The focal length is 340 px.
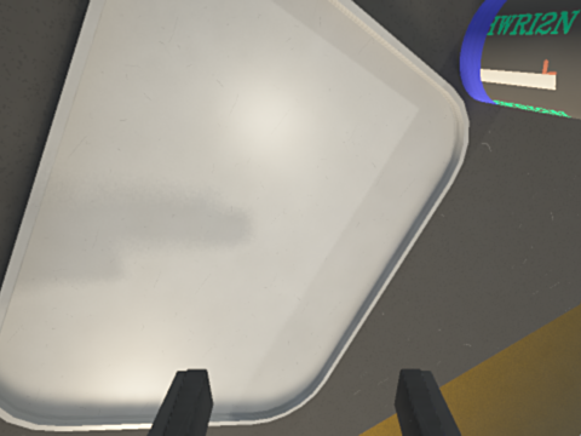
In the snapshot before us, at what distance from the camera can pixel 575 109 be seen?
0.156 metres

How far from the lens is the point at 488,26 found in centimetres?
17.9

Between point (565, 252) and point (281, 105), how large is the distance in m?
0.353

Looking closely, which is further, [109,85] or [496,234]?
[496,234]

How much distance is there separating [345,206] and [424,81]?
84 millimetres

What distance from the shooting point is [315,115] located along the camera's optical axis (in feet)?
0.581

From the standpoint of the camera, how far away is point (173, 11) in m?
0.137

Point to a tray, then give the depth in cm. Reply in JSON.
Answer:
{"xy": [216, 210], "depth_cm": 18.0}

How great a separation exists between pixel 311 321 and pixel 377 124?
143 mm

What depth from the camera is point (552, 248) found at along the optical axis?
1.089 feet

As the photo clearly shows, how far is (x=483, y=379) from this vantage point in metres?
2.067

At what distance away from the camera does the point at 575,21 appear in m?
0.142

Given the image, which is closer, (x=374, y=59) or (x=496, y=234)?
(x=374, y=59)

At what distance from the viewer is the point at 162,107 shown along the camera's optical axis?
0.150m

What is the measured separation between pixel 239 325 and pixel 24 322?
111mm

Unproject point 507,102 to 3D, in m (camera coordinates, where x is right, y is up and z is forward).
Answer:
(0.124, 0.066, 0.190)

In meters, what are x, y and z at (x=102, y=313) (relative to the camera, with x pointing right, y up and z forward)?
(-0.099, -0.050, 0.182)
